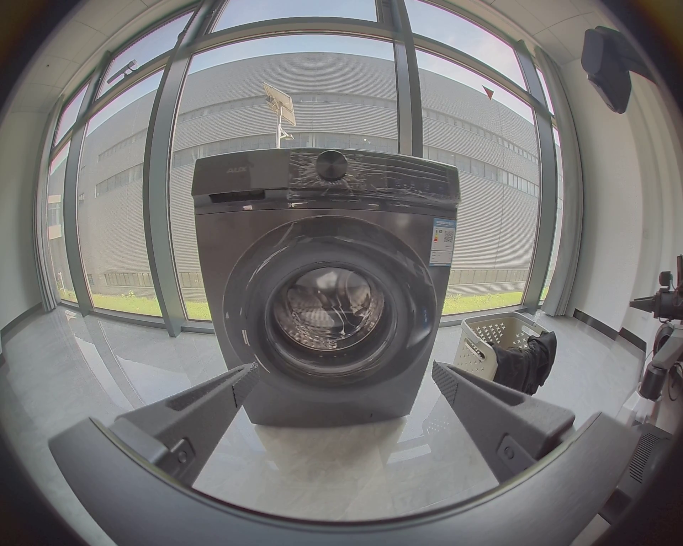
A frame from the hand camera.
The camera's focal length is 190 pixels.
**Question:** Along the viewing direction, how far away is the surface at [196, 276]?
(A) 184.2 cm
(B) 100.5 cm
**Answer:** B

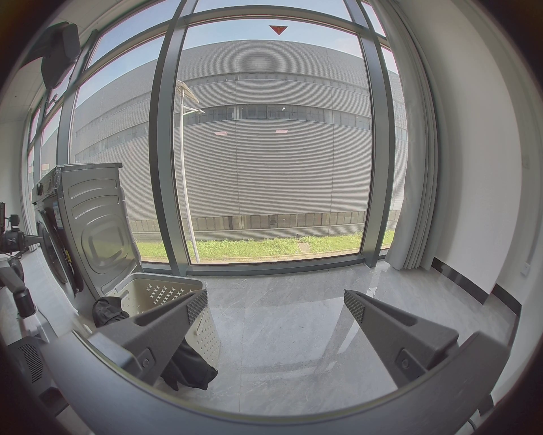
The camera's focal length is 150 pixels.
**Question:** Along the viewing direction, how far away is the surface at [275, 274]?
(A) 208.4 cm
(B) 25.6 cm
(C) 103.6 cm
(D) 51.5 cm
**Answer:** C

